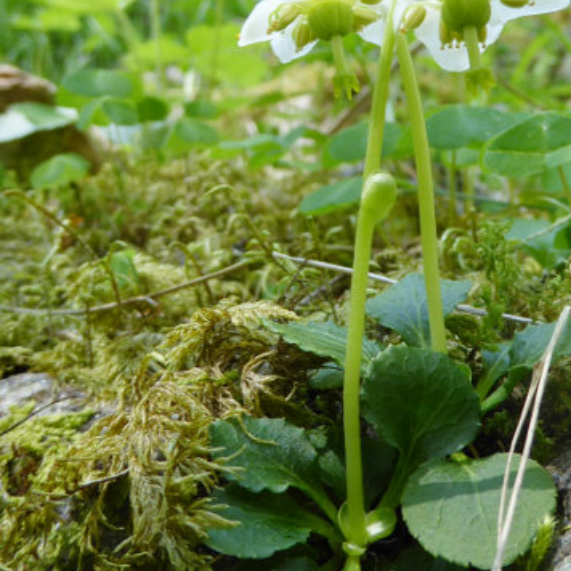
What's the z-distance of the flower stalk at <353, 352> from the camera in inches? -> Maybe 4.9 inches.
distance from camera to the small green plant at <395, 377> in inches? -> I'd say 5.2 inches.
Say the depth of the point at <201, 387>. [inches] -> Around 5.5 inches.
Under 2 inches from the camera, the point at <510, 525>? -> nope
